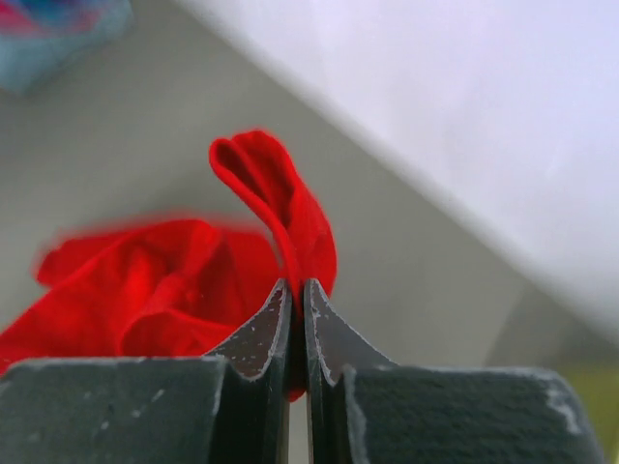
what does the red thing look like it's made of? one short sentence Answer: It looks like soft, thin fabric.
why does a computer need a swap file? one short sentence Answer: It gives the system disk space to move memory pages to when RAM runs low.
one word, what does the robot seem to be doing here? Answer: Grasping
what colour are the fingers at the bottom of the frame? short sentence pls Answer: They're black or very dark grey.
Is the camera more than 300 mm away from the red t-shirt at (174, 280)? Answer: Yep.
